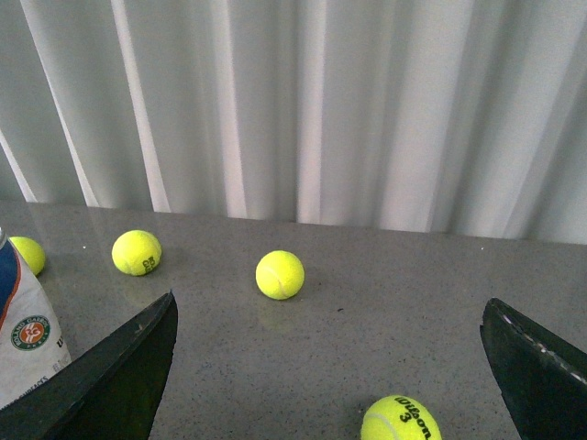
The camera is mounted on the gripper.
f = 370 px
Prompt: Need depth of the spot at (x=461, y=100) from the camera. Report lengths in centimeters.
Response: 57.0 cm

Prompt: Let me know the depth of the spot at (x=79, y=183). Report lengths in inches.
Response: 29.3 in

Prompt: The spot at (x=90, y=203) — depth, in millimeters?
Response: 759 mm

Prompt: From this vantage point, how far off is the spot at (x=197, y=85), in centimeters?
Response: 63.0 cm

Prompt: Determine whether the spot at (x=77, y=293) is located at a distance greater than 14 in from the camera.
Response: yes

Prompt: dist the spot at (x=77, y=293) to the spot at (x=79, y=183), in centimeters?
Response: 31.2 cm

